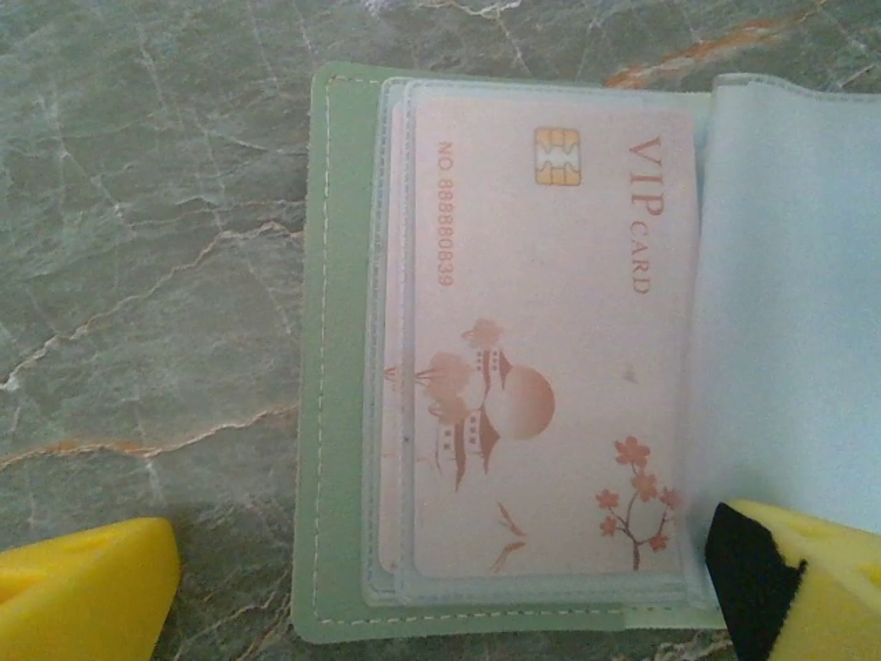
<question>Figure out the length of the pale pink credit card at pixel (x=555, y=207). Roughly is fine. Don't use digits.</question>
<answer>Three inches</answer>
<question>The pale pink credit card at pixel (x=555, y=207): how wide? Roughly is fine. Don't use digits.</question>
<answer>Two inches</answer>
